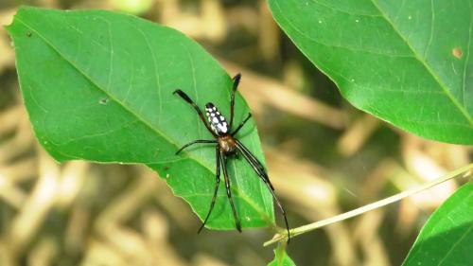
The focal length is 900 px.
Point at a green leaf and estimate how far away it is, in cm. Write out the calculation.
Location: (132, 102)
Edges: (13, 21), (271, 199)
Size in the image = √((271 − 13)² + (199 − 21)²) = 313 px
Real size ≈ 9.6 cm
Depth = focal length × real size / size in the image = 900 × 9.6 / 313 = 27.6 cm
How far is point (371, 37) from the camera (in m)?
0.275
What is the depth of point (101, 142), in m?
0.277
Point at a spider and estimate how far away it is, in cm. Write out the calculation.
Location: (228, 150)
Edges: (209, 102), (289, 239)
Size in the image = √((289 − 209)² + (239 − 102)²) = 159 px
Real size ≈ 5.2 cm
Depth = focal length × real size / size in the image = 900 × 5.2 / 159 = 29.4 cm
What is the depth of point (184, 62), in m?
0.281
